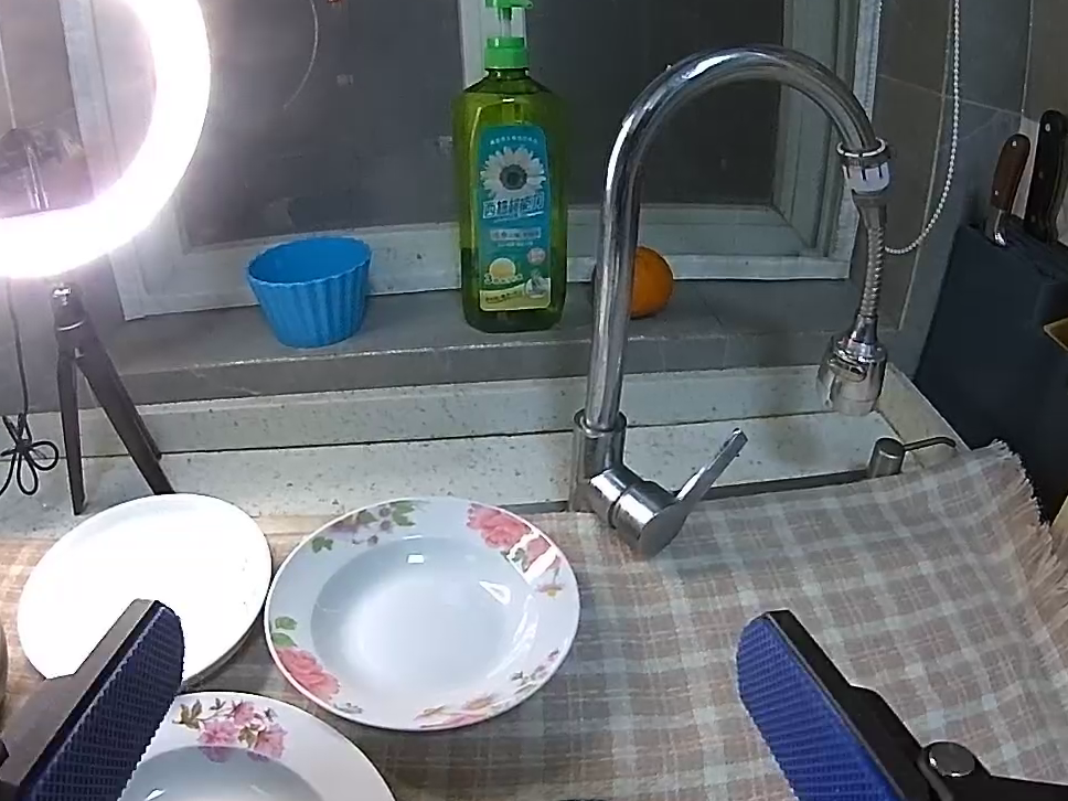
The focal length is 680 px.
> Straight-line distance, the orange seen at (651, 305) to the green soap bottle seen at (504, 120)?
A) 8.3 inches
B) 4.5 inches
A
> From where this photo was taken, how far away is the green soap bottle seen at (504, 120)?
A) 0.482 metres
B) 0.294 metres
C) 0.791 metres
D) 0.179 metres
A
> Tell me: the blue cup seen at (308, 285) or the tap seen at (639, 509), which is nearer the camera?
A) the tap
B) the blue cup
A
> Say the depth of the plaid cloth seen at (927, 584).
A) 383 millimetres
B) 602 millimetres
A
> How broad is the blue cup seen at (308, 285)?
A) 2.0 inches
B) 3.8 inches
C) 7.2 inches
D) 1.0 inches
B
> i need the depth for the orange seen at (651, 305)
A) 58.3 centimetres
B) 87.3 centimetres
A
